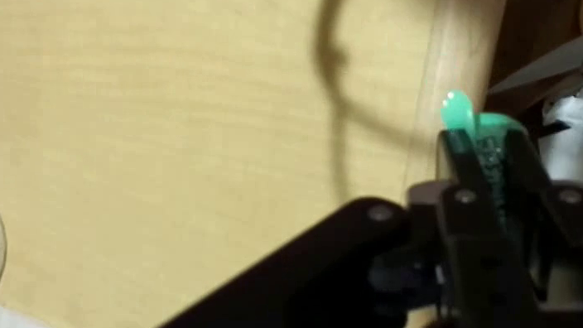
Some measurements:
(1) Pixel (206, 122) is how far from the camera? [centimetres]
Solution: approximately 34.2 centimetres
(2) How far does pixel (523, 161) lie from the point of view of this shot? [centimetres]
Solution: approximately 14.4 centimetres
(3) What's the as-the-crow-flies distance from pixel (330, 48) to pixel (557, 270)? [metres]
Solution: approximately 0.192 metres
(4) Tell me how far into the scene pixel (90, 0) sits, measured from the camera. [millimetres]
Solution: approximately 367 millimetres
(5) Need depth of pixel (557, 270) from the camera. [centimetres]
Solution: approximately 12.1 centimetres
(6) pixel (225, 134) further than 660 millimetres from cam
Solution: no
